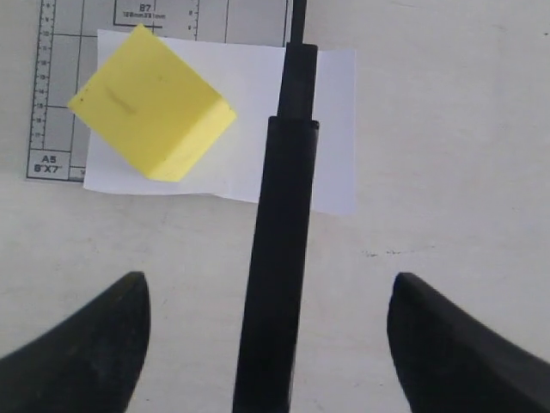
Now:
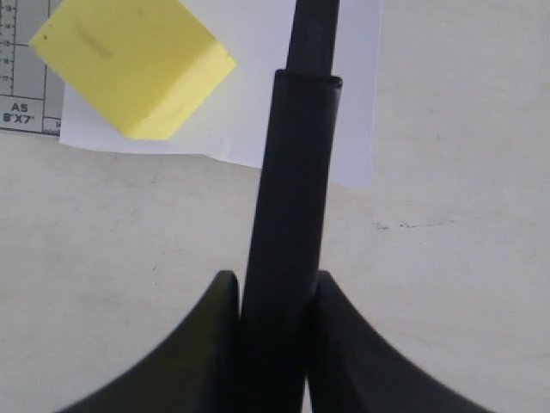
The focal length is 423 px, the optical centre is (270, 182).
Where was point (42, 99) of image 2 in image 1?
[69, 151]
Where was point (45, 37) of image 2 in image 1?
[81, 99]
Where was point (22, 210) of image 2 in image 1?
[44, 252]
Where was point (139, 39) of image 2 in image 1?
[159, 98]
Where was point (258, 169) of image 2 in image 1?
[256, 204]
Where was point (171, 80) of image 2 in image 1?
[185, 130]
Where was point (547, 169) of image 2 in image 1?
[511, 197]
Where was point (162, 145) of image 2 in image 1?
[174, 187]
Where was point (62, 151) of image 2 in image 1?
[84, 196]
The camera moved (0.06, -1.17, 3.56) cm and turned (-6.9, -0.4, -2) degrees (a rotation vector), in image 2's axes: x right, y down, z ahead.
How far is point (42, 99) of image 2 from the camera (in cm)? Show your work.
In image 1: (69, 151)
Lens distortion: small
With the camera's turn undone = (69, 151) rotated by (6.9, 0.4, 2) degrees = (71, 92)
Parallax in x = 71 - 42 = 29 px
Pixels from centre = 71 - 270 = -199 px
Depth = (focal length * move right - pixels from centre * move ahead) / parallax = (423 * 0.06 - (-199) * 3.56) / 29 = (25.38 - (-708.44)) / 29 = 733.82 / 29 = 25.3 cm
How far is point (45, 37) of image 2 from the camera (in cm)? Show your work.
In image 1: (81, 99)
Lens distortion: small
With the camera's turn undone = (81, 99) rotated by (6.9, 0.4, 2) degrees = (82, 38)
Parallax in x = 82 - 45 = 37 px
Pixels from centre = 82 - 270 = -188 px
Depth = (focal length * move right - pixels from centre * move ahead) / parallax = (423 * 0.06 - (-188) * 3.56) / 37 = (25.38 - (-669.28)) / 37 = 694.66 / 37 = 18.8 cm
